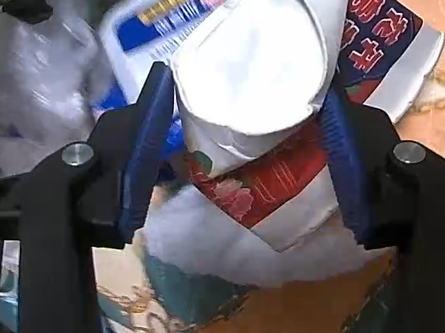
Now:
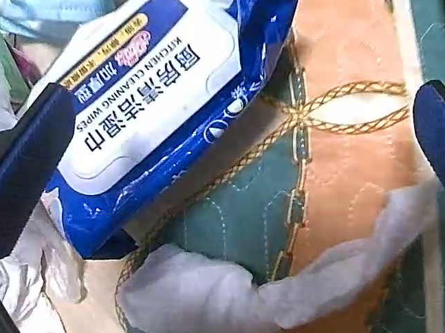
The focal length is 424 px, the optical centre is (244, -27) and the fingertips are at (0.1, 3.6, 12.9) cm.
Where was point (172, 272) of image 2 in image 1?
[201, 211]
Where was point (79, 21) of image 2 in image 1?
out of view
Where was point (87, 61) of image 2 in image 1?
out of view
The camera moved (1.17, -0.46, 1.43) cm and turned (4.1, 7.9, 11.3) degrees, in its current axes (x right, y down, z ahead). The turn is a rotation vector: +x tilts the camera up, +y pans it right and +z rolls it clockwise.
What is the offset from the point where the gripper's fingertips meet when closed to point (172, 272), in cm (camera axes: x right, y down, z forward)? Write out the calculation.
Same point in image 1: (201, 211)
Lens distortion: too large to triangulate
Estimated depth: about 13.5 cm
Right of the camera: about -2.8 cm
Down from the camera: about 11.8 cm
From the fingertips = (right, down, depth) - fingertips = (-2.8, 11.8, 13.5) - (0.1, 3.6, 12.9) = (-2.9, 8.2, 0.6) cm
Between the fingers? no
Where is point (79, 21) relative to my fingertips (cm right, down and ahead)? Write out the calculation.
Same point in image 1: out of view, so can't triangulate
Estimated depth: about 19.9 cm
Right of the camera: about -8.2 cm
Down from the camera: about 2.4 cm
From the fingertips = (right, down, depth) - fingertips = (-8.2, 2.4, 19.9) - (0.1, 3.6, 12.9) = (-8.3, -1.2, 7.0) cm
Between the fingers? no
